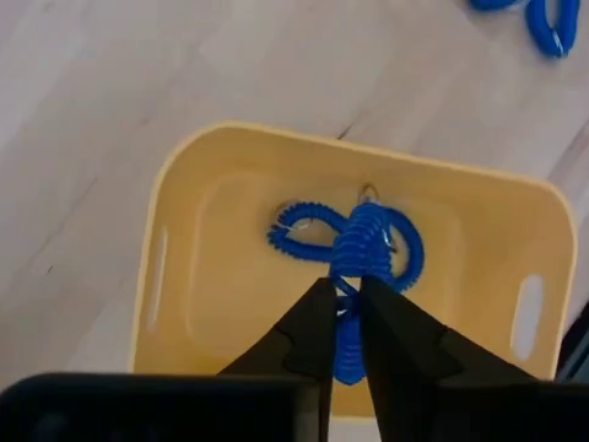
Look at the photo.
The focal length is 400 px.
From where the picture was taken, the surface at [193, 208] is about 232 mm away.
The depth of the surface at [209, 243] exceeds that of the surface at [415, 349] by 173 mm.
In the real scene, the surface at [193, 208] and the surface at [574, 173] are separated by 274 mm, point to point.
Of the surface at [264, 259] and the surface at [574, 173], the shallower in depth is the surface at [264, 259].
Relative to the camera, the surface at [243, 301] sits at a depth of 244 mm.
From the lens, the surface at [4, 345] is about 225 mm away.
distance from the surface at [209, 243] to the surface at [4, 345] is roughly 130 mm
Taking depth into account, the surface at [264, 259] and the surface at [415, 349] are 184 mm apart.
